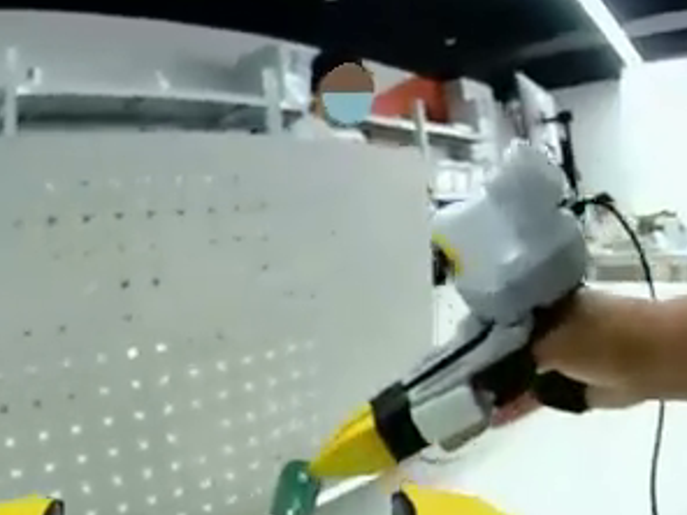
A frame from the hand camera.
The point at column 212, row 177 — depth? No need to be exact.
386 millimeters

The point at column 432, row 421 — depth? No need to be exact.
224 millimeters

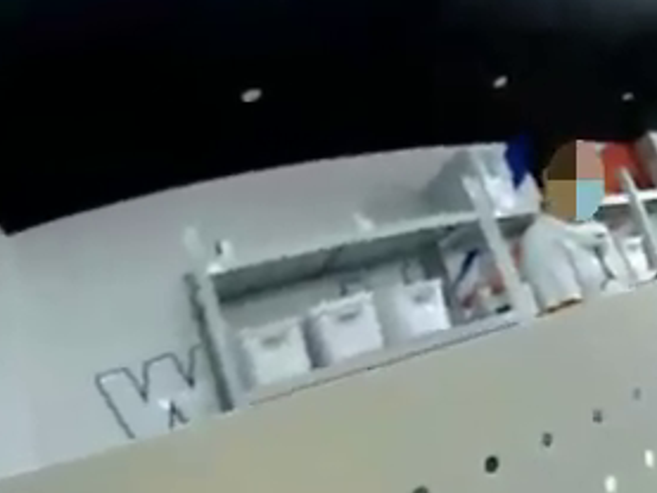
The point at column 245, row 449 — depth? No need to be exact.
120 millimeters

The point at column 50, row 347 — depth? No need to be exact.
2324 millimeters

